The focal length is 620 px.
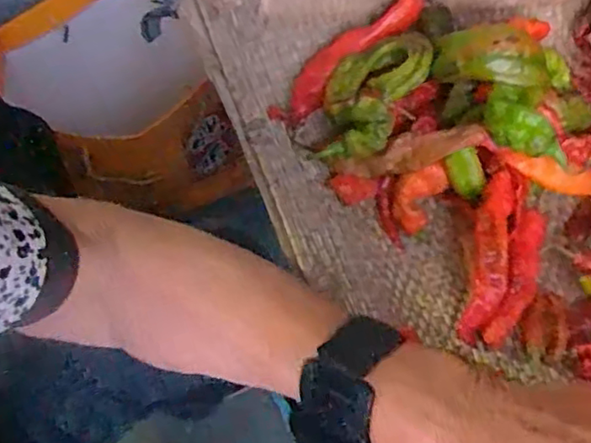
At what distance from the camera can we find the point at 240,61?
1.653ft

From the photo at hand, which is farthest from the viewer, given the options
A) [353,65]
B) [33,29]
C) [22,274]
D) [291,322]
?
[33,29]

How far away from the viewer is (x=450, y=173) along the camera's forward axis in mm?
468

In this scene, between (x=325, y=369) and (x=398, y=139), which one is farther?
(x=398, y=139)

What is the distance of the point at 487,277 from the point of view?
0.428 meters

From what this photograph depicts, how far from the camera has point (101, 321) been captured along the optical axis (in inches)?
13.01

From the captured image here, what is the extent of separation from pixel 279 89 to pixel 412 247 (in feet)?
0.541

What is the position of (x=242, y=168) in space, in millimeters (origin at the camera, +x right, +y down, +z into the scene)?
(-75, -74, 874)

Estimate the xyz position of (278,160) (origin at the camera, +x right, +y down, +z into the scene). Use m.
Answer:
(-0.013, -0.047, 0.474)

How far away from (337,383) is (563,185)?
0.938ft

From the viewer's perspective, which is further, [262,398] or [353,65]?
[262,398]

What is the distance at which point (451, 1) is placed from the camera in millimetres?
519

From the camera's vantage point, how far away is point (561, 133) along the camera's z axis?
471 millimetres

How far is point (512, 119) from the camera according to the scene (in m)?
0.418

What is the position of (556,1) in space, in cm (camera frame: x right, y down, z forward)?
(22.9, -19.3, 54.6)

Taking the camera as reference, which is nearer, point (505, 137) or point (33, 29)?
point (505, 137)

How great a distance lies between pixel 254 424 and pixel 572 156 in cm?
50.2

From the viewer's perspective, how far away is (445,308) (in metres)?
0.451

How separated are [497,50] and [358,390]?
0.831 ft

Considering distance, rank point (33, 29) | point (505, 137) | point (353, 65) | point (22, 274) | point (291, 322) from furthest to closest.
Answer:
point (33, 29) > point (353, 65) > point (505, 137) > point (291, 322) > point (22, 274)

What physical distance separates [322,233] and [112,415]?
0.192 m

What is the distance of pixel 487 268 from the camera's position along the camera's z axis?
0.428m
